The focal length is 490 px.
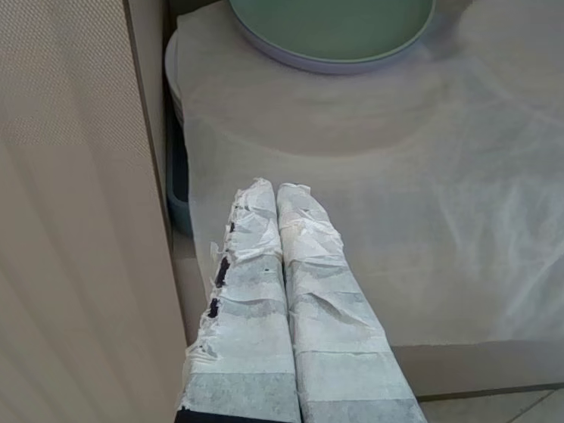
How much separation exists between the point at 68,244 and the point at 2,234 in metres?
0.04

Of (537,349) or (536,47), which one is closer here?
(536,47)

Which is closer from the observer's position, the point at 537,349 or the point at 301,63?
the point at 301,63

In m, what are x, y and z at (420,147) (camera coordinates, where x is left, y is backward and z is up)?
(-0.106, -0.395, 0.050)

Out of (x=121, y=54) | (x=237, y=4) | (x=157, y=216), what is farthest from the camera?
(x=237, y=4)

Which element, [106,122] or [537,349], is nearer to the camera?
[106,122]

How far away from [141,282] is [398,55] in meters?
0.31

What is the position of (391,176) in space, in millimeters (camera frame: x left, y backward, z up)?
(-81, -377, 26)

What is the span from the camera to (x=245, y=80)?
42.2 cm

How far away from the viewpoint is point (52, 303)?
36.2 cm

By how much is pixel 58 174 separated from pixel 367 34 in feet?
1.07

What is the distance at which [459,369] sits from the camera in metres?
0.61

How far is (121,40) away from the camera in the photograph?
0.722 feet

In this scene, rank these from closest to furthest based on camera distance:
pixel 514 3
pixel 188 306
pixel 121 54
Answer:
pixel 121 54 < pixel 188 306 < pixel 514 3

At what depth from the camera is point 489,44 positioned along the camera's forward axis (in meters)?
0.49

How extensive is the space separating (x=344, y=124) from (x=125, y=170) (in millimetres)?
195

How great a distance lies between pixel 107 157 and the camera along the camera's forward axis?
267 millimetres

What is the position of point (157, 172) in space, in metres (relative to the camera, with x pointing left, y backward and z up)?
(0.076, -0.294, 0.024)

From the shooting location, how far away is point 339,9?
49.5cm

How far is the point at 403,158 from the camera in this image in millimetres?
385

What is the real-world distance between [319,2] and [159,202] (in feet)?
1.00

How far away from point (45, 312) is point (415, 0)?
1.442 feet

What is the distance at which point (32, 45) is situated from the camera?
21.4 cm
